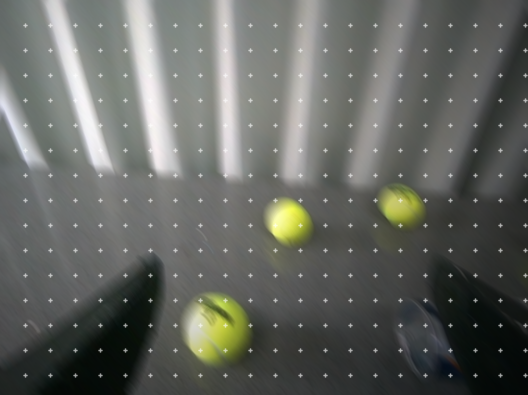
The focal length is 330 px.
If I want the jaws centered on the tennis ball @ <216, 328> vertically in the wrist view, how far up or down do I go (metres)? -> Down 0.205 m.
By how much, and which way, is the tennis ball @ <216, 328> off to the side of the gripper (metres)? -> Left 0.056 m.
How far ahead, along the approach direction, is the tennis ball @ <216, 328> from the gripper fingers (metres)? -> 0.145 m.
